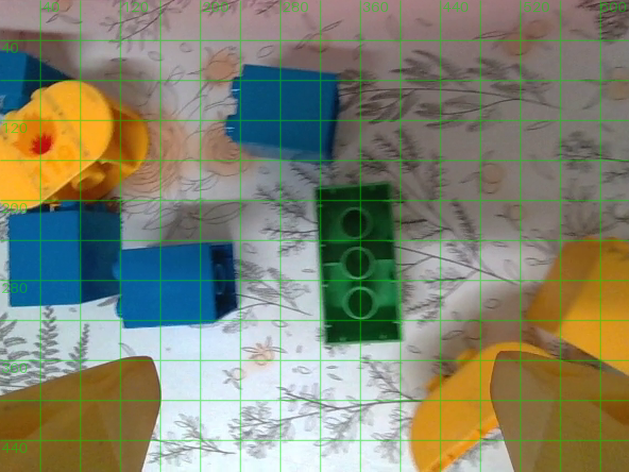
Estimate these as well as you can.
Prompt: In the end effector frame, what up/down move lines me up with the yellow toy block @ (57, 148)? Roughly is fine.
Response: 25 millimeters up

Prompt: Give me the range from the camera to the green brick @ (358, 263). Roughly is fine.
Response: 169 millimeters

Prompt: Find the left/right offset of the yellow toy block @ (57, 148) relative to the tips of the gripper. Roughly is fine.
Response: 109 millimeters to the left

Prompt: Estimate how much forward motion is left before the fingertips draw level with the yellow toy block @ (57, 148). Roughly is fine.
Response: 97 millimeters

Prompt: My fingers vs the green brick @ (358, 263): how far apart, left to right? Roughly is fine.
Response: 15 millimeters to the right

